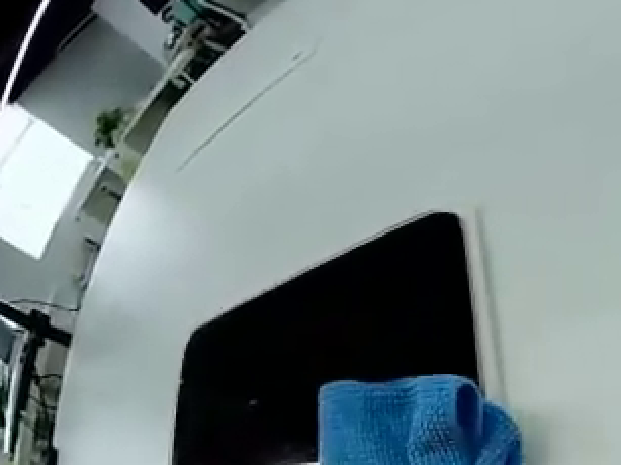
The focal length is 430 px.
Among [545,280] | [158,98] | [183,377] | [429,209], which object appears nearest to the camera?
[545,280]

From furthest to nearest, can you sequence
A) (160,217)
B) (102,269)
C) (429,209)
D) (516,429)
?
(102,269), (160,217), (429,209), (516,429)

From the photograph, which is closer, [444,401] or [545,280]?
[444,401]

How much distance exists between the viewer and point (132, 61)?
5114mm

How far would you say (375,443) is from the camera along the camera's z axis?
112mm

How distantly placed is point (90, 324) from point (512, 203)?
702 millimetres

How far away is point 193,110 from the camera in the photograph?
2.824ft

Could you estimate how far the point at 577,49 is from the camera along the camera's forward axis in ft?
0.587

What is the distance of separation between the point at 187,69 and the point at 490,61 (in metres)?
4.293

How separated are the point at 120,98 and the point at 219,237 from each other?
5.618 m

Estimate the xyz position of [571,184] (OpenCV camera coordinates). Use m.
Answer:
(0.097, -0.022, 0.140)

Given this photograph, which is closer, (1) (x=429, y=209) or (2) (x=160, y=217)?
(1) (x=429, y=209)

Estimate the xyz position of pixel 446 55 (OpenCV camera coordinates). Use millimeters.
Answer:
(81, -122, 260)

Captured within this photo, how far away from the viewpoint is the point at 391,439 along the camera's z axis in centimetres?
10.9

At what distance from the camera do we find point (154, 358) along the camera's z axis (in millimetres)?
341

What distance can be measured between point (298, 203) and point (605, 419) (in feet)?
0.725

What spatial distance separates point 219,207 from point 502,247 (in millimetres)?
284

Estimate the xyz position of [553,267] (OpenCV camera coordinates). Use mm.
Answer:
(82, 10, 128)

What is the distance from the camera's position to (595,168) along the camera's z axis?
0.135 metres

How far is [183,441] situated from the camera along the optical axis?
241mm

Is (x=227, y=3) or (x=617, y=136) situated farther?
(x=227, y=3)

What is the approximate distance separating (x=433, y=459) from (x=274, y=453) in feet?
0.337

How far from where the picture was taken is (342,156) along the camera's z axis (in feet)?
0.889
